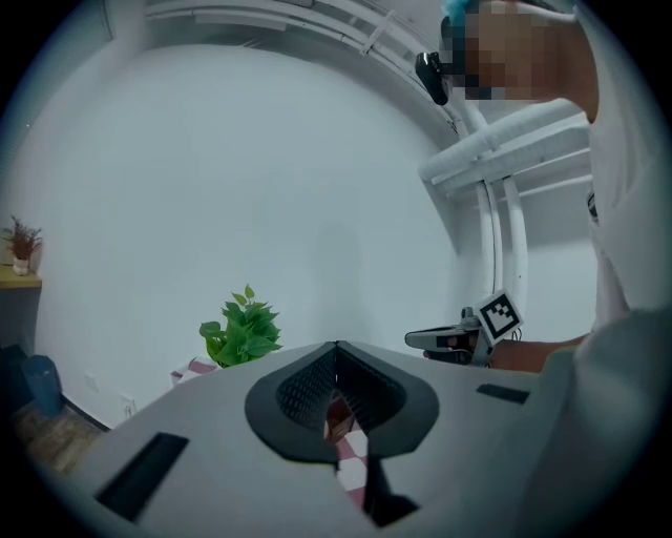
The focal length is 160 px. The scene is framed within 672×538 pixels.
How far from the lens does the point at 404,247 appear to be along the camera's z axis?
2.716 feet

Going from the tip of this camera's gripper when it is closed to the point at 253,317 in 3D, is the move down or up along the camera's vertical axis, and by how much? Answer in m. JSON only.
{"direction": "down", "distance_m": 0.092}

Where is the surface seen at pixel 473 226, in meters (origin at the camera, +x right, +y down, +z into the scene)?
(1.117, -0.333, 1.030)

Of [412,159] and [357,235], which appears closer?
[357,235]

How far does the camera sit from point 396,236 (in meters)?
0.804

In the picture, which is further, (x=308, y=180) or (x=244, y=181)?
(x=308, y=180)

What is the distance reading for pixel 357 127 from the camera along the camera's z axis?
2.440 ft

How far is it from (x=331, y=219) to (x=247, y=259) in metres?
0.369

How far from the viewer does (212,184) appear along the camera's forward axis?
0.464m

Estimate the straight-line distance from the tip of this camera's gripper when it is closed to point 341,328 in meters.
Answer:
0.590

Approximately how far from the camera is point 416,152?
3.142 ft

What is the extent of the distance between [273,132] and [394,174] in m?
0.683

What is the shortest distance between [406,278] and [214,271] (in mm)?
882

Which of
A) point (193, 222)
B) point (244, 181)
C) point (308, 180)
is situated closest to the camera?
point (193, 222)

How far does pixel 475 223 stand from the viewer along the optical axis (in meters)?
1.016

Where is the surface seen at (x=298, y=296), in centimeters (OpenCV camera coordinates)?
(-13.9, 11.2, 59.1)

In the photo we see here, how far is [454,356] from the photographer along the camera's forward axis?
0.200 metres

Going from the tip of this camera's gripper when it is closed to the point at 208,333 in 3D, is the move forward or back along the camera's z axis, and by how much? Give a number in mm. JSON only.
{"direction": "forward", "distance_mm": 216}

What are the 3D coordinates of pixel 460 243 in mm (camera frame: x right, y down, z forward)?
(1031, -200, 1105)

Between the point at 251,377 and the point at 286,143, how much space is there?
31.99 inches

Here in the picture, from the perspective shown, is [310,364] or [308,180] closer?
[310,364]

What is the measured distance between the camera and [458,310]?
1.023 m

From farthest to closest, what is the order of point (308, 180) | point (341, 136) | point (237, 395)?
1. point (341, 136)
2. point (308, 180)
3. point (237, 395)

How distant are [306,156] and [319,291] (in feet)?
1.956

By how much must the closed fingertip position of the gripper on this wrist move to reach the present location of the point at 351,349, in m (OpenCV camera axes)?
(0.002, -0.001, -0.016)

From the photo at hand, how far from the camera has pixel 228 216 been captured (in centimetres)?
49.3

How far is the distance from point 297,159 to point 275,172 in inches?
4.82
